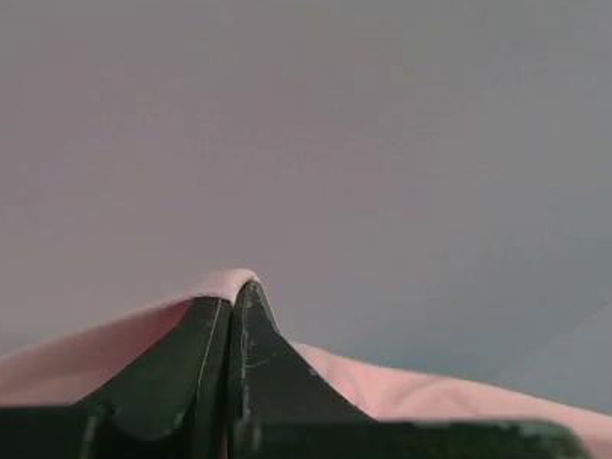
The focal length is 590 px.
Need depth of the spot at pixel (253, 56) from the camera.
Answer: 33.3 centimeters
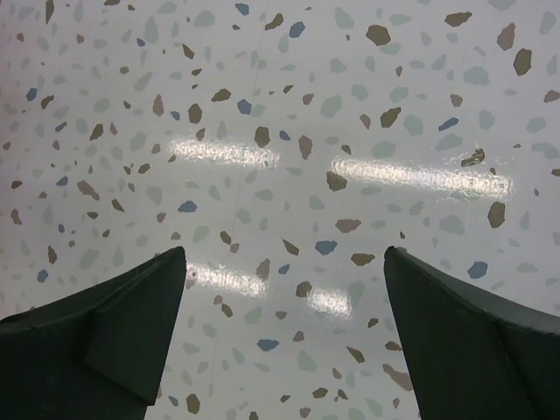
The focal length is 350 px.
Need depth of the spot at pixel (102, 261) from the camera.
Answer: 34.6 centimeters
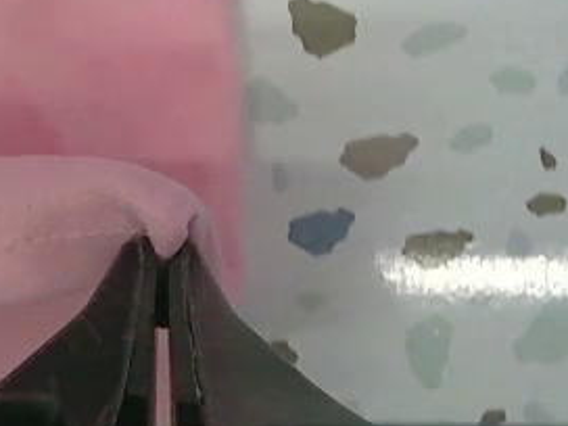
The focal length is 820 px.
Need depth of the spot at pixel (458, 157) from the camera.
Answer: 23.2 centimeters
